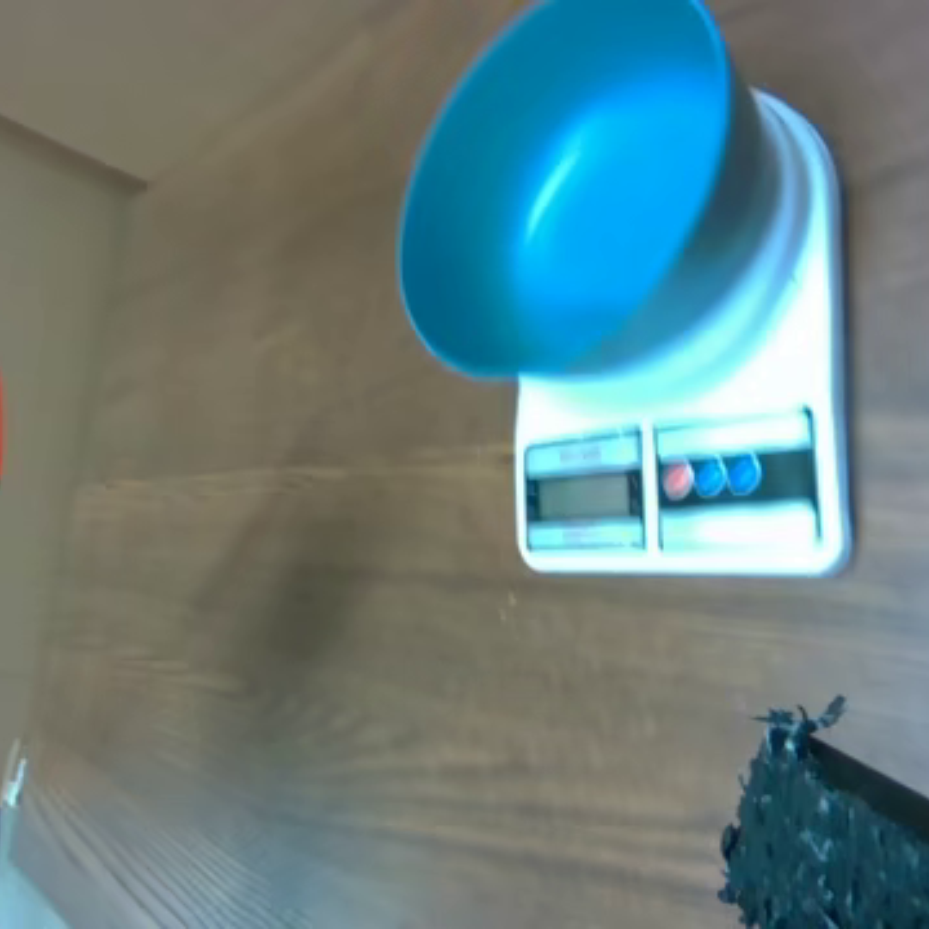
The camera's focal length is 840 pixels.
- For reaching the blue bowl at <587, 176>, does the white scale at <677, 450> go up or down in the picture?
1. up
2. down
- 1
- Determine whether the gripper fingers lie to the left or right of the white scale at <677, 450> in image coordinates.
1. right
2. left
- 2
- hand right of the blue bowl at <587, 176>?
1. Yes
2. No
- 2
